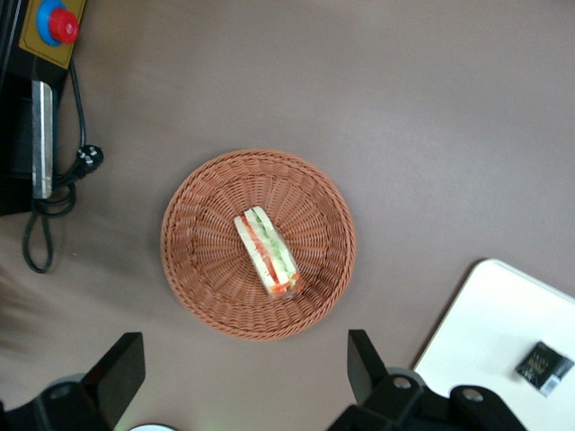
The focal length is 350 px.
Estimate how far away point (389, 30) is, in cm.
53.3
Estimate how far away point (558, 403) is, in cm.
63.2
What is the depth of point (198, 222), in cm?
55.6
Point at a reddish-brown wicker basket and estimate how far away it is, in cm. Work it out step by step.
Location: (208, 268)
Endpoints: (161, 244), (355, 244)
Span in pixels = 355 - 161 = 194 px
Real span: about 29.0 cm
Depth = focal length * real span / span in pixels = 350 * 29.0 / 194 = 52.3 cm
